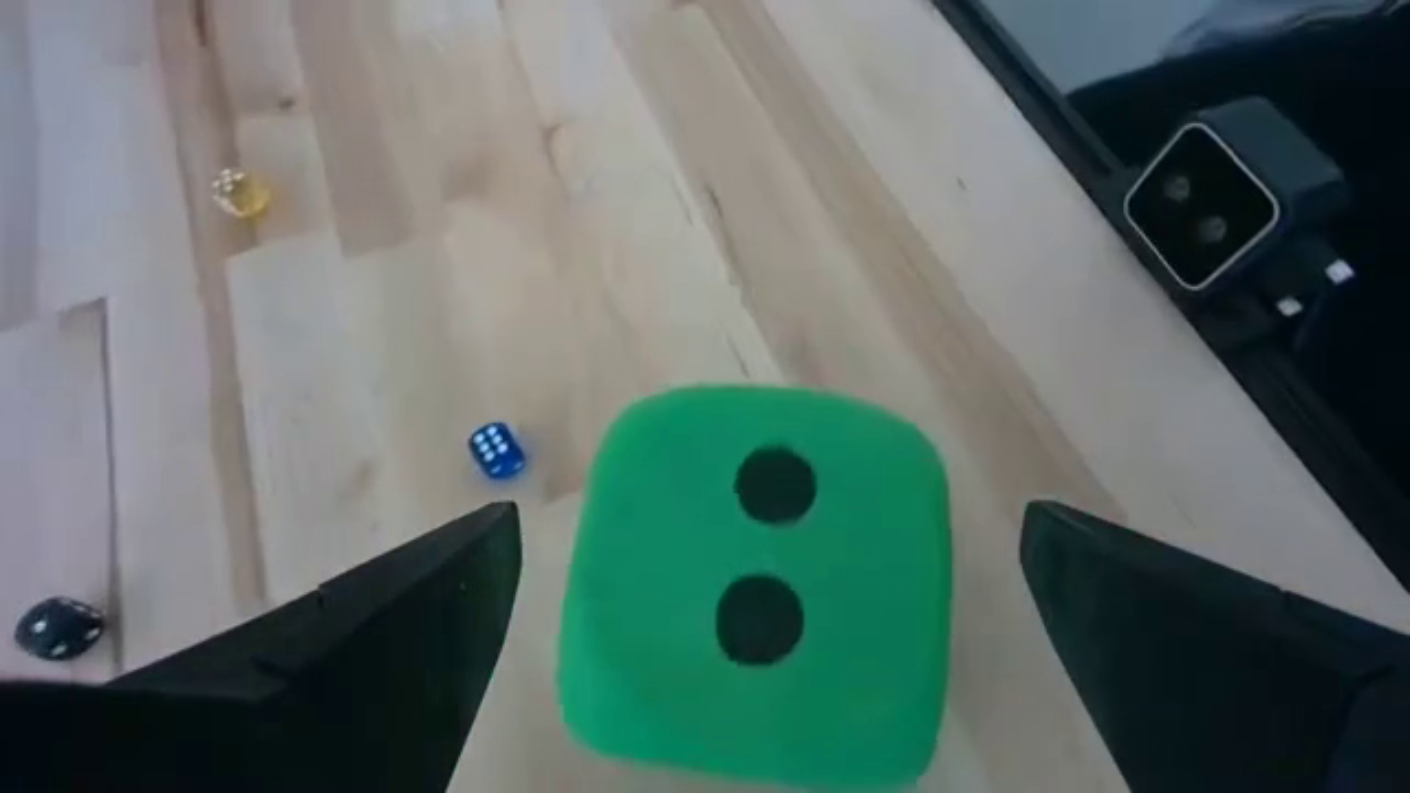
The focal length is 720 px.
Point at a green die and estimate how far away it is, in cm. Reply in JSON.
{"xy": [756, 637], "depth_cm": 13.5}
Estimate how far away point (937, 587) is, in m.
0.14
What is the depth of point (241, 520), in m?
0.23
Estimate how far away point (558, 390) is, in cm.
24.6
